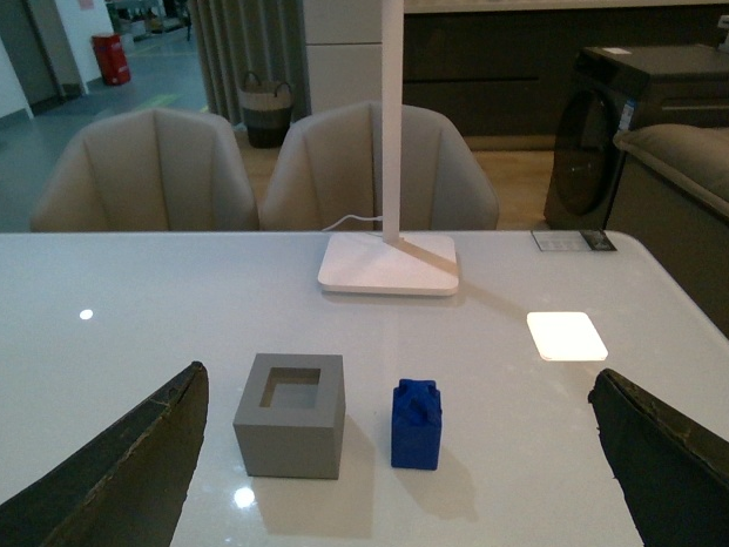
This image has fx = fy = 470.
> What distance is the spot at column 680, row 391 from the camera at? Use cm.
roughly 53.9 cm
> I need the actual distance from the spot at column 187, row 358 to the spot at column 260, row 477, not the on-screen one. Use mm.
roughly 213 mm
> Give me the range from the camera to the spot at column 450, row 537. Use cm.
roughly 39.9 cm
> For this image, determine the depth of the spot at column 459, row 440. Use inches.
roughly 18.9 in
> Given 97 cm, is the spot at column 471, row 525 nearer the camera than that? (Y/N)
Y
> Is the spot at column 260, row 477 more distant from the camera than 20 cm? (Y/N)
Y
